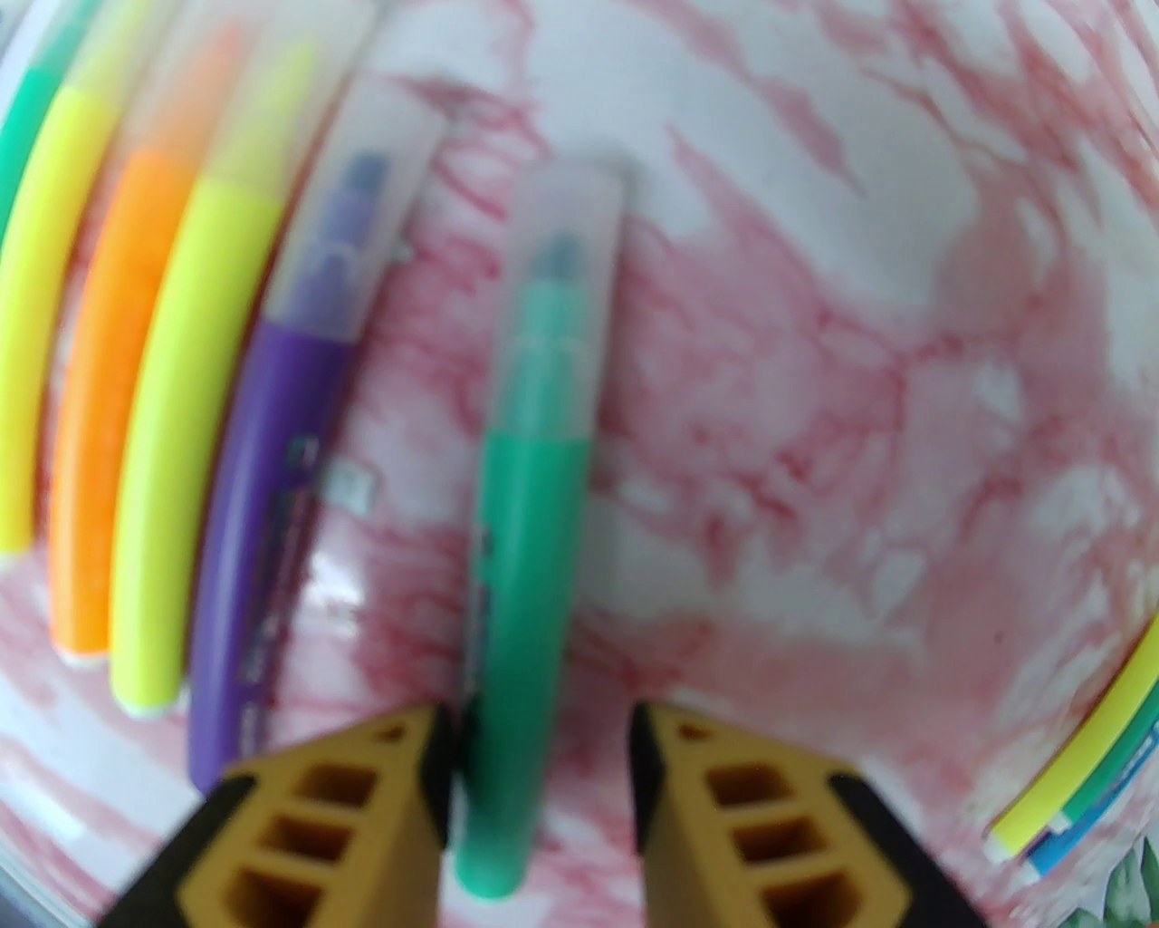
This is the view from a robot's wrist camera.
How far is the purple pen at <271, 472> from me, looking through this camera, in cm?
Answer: 7.8 cm.
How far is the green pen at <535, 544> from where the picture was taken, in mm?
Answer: 81 mm.
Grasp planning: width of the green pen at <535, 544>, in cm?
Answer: 1.5 cm.
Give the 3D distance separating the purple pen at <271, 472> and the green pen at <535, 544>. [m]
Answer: 0.038 m.
